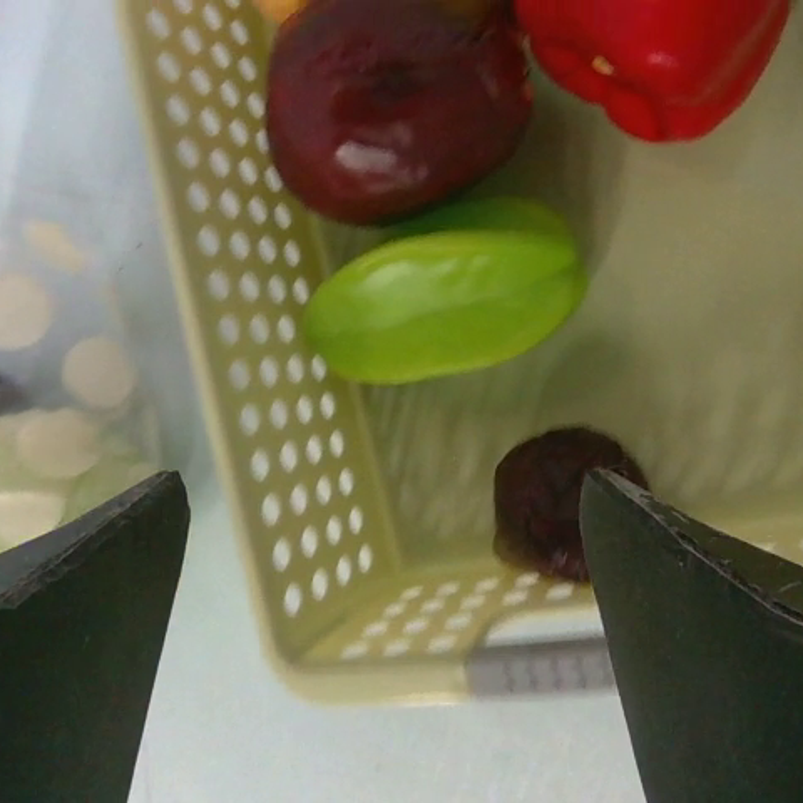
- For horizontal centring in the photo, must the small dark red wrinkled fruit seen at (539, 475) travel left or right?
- left
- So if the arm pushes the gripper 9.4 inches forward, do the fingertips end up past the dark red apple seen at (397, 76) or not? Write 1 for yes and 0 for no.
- 1
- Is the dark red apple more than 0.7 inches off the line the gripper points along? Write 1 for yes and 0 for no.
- 1
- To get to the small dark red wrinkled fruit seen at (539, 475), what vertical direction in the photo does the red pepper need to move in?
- down
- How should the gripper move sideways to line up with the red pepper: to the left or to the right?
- right
